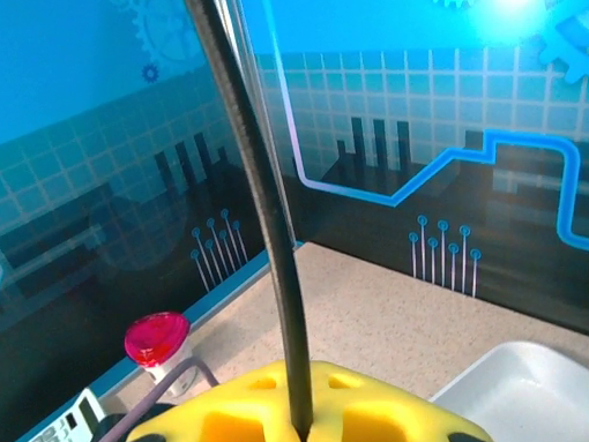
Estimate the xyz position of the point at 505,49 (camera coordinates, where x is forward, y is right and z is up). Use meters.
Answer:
(0.541, 0.256, 0.209)

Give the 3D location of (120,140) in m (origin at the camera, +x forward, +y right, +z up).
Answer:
(0.706, -0.272, 0.127)

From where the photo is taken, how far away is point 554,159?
0.564 meters

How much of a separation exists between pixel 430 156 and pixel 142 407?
54.3 cm

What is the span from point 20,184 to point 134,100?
20.8 cm

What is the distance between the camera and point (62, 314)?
699 millimetres

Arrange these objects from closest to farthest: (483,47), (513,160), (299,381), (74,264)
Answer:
(299,381) → (483,47) → (513,160) → (74,264)

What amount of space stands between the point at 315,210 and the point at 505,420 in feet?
1.664

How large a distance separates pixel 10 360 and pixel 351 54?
2.234 feet

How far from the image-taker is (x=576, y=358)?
615 mm

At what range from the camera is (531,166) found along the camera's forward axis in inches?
23.14

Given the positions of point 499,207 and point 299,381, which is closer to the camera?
point 299,381

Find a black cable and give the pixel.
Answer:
(263, 201)

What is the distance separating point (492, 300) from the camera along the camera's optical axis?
0.732m

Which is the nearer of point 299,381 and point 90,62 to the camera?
point 299,381

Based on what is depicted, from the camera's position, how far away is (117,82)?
2.239 feet

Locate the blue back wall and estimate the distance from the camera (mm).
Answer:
(447, 109), 629 mm

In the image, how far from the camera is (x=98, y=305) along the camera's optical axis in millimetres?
742

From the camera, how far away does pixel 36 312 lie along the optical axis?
668 mm
